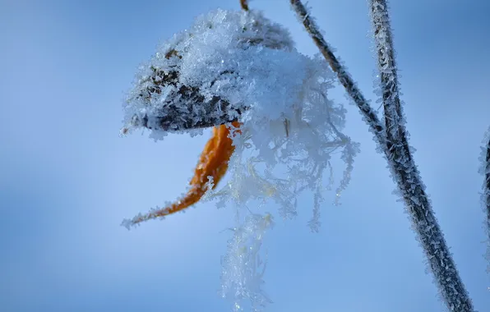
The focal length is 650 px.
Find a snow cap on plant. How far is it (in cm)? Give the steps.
Location: (201, 72)
Endpoints: (122, 131), (270, 21)
Apparent size = sqrt((270 - 122)**2 + (131 - 21)**2) = 184 px
Actual size ~ 4.8 cm
Depth = focal length * actual size / apparent size = 650 * 4.8 / 184 = 17.0 cm
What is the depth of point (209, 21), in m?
0.183
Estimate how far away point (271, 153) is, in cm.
18.0
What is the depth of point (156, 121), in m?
0.161
